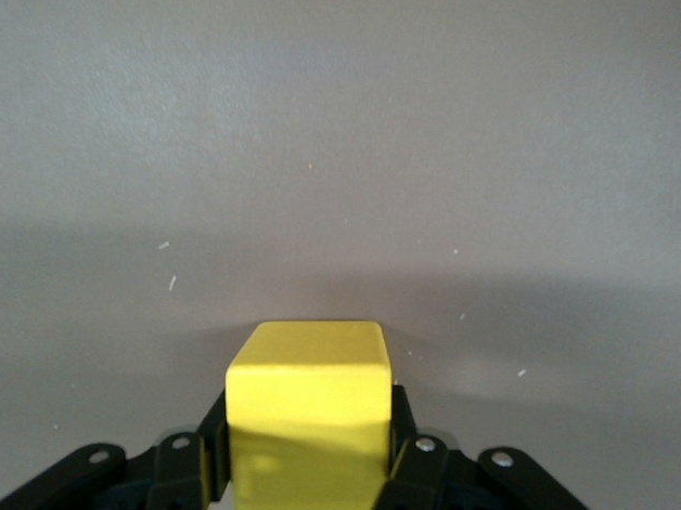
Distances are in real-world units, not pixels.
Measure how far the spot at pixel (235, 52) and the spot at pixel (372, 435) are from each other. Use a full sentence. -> A string stretched from the spot at pixel (235, 52) to the spot at pixel (372, 435) would measure 15cm.
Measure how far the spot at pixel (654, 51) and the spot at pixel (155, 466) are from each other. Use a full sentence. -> A string stretched from the spot at pixel (654, 51) to the spot at pixel (155, 466) would measure 22cm.
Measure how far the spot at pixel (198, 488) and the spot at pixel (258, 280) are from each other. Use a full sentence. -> A string stretched from the spot at pixel (198, 488) to the spot at pixel (258, 280) would measure 9cm.
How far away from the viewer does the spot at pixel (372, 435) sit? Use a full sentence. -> From the lens, the spot at pixel (372, 435) is about 13cm away.
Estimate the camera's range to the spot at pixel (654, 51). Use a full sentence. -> The depth of the spot at pixel (654, 51) is 16cm.
